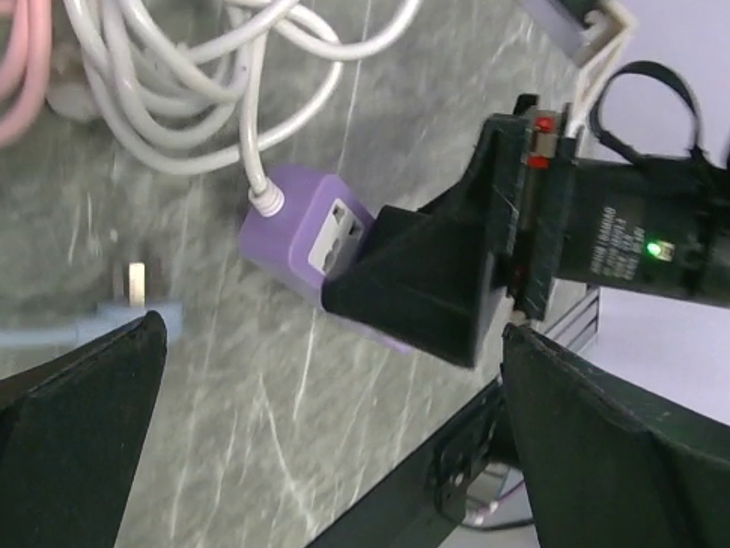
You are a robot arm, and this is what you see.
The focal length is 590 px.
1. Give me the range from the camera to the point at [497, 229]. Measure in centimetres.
21.8 cm.
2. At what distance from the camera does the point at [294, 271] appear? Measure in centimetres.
26.0 cm.
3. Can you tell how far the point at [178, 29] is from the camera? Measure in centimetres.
26.8 cm.
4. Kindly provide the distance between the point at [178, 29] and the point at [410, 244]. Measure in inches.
5.8 in.
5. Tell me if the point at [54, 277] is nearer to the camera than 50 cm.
Yes.
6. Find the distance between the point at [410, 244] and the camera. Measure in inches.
9.7 in.
